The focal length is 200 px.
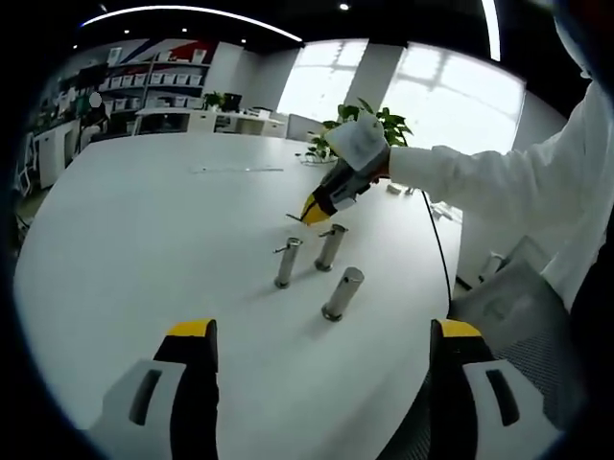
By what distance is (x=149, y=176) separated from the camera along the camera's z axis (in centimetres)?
31.9

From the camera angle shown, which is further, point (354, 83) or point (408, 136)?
point (354, 83)

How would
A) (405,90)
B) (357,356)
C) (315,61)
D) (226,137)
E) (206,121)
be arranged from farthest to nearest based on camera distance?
(315,61)
(206,121)
(405,90)
(226,137)
(357,356)

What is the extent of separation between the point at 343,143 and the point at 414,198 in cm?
88.5

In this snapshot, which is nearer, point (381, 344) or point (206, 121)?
point (381, 344)

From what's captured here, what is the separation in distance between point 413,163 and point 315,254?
200 mm

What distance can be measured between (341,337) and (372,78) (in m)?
3.186

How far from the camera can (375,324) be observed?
0.732 feet

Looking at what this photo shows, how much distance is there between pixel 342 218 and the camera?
44.5cm

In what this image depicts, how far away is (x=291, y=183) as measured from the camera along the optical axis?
53.0 centimetres

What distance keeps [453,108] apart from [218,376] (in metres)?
2.809

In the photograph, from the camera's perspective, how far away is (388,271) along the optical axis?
32.8cm

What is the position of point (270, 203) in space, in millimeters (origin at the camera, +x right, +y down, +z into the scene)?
(-98, -62, 392)

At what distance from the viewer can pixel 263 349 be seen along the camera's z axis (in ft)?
0.516

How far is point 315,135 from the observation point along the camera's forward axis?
1.648 metres

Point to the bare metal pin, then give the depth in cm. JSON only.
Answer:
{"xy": [342, 292], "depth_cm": 19.3}

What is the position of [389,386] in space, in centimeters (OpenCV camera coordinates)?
(7.1, 15.4, 15.4)

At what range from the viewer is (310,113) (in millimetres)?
3184
